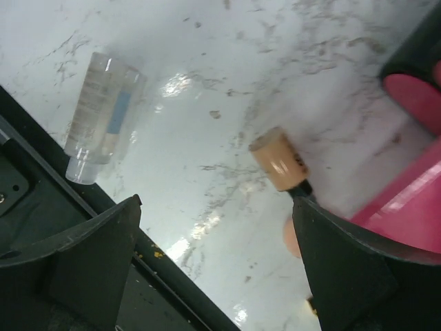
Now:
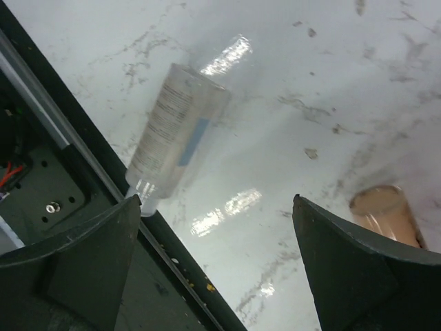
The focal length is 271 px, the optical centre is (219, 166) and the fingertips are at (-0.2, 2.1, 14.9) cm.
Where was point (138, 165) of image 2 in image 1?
[73, 136]
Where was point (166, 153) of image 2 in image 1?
[96, 121]
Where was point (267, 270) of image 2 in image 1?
[200, 221]
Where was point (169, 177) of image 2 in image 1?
[101, 143]
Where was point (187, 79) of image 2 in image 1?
[105, 60]
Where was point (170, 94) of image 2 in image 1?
[93, 73]
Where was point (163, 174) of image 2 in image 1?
[96, 139]
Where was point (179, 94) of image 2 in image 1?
[100, 72]
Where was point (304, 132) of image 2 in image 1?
[207, 98]
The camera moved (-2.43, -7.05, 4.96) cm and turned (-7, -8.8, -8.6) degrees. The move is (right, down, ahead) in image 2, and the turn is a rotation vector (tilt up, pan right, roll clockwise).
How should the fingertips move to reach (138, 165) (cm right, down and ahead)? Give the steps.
In image 1: (73, 136)
Lens distortion: small
Without the rotation = (73, 136) rotated by (7, 8.8, 8.6) degrees = (128, 87)
Disparity in y = 87 - 165 = -78 px
Pixels from centre = 87 - 166 = -79 px
Depth = (focal length × move down - pixels from centre × move ahead) / disparity = (271 × (-7.05) - (-79) × 4.96) / (-78) = (-1910.55 - (-391.84)) / (-78) = -1518.71 / (-78) = 19.5 cm
Right of the camera = (x - centre x) × depth / focal length = (138 - 219) × 19.5 / 271 = -5.8 cm
Down from the camera = (y - centre y) × depth / focal length = (165 - 166) × 19.5 / 271 = -0.1 cm
From the fingertips = (right, down, depth) - fingertips = (-5.8, -0.1, 19.5) - (-0.2, 2.1, 14.9) = (-5.6, -2.2, 4.6) cm
Between the fingers? no
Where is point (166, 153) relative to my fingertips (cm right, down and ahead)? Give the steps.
In image 1: (96, 121)
Lens distortion: small
Without the rotation = (96, 121) rotated by (7, 8.8, 8.6) degrees = (150, 75)
Disparity in y = 75 - 153 = -78 px
Pixels from centre = 75 - 166 = -91 px
Depth = (focal length × move down - pixels from centre × move ahead) / disparity = (271 × (-7.05) - (-91) × 4.96) / (-78) = (-1910.55 - (-451.36)) / (-78) = -1459.19 / (-78) = 18.7 cm
Right of the camera = (x - centre x) × depth / focal length = (166 - 219) × 18.7 / 271 = -3.7 cm
Down from the camera = (y - centre y) × depth / focal length = (153 - 166) × 18.7 / 271 = -0.9 cm
From the fingertips = (right, down, depth) - fingertips = (-3.7, -0.9, 18.7) - (-0.2, 2.1, 14.9) = (-3.5, -3.0, 3.8) cm
Between the fingers? no
